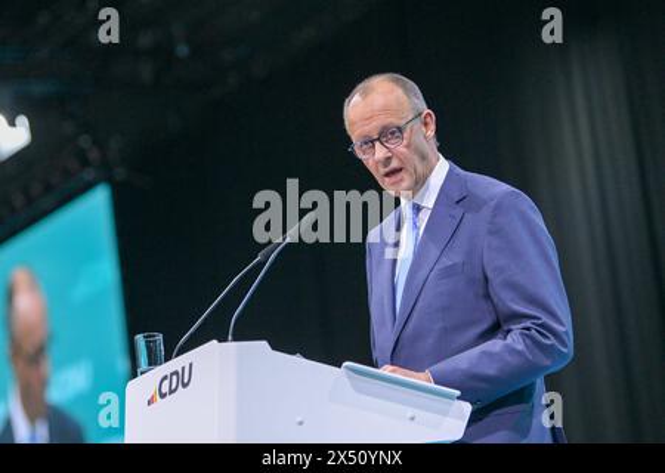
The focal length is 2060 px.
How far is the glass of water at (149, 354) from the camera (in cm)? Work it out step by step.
Endpoints: (142, 333), (141, 374)
True size ≈ 9.6 cm
Apparent size = √((142 − 141)² + (374 − 333)²) = 41 px
Depth = focal length × true size / apparent size = 2060 × 9.6 / 41 = 482.3 cm
